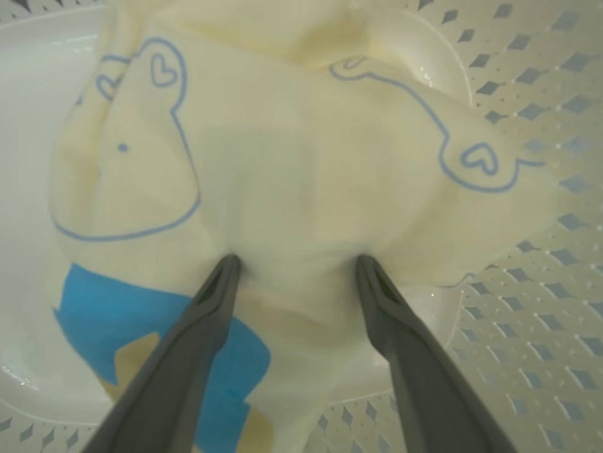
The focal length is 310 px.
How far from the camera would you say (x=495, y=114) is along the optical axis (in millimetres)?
157

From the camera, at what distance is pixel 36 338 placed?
0.147 metres

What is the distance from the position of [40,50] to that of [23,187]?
5.8cm

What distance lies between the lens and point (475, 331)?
19.4 centimetres

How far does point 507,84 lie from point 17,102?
0.738ft

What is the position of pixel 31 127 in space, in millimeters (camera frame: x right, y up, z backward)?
(-114, 42, -123)

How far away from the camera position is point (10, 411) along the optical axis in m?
0.137

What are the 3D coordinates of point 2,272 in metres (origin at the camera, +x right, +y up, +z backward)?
(-0.141, -0.022, -0.139)

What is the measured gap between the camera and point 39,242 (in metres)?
0.137

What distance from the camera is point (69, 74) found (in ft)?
0.391

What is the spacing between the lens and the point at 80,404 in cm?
14.6

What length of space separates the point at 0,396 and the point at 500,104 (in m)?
0.288

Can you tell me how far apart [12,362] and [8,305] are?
0.099 feet

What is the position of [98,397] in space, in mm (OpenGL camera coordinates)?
(-101, -85, -149)

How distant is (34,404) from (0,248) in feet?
0.251

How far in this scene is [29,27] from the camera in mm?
109

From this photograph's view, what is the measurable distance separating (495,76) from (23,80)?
214mm

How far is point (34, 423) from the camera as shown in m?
0.136
